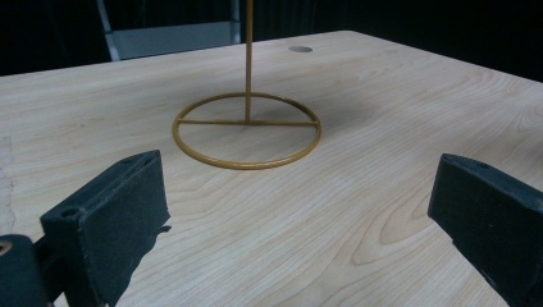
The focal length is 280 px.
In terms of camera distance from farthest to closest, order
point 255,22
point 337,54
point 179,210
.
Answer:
point 255,22
point 337,54
point 179,210

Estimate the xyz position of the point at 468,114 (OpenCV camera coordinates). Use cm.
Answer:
(25.6, -5.2, 36.0)

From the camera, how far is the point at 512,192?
65 mm

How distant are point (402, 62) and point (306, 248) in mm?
485

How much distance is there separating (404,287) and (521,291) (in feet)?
0.38

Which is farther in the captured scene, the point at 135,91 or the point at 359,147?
the point at 135,91

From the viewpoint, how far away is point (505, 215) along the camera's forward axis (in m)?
0.07

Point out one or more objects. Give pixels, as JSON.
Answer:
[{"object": "gold wire stand", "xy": [247, 128]}]

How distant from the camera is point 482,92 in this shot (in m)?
0.43

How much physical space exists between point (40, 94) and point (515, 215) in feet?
1.52

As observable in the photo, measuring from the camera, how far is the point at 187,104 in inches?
13.67

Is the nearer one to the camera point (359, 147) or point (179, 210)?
point (179, 210)

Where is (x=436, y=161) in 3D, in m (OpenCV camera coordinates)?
(0.160, 0.008, 0.270)

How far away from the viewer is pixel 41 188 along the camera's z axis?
0.21 metres

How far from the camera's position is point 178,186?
225 mm

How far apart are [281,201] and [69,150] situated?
20.4 centimetres

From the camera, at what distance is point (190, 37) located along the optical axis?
1.70 m

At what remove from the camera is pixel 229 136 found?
29.0 cm
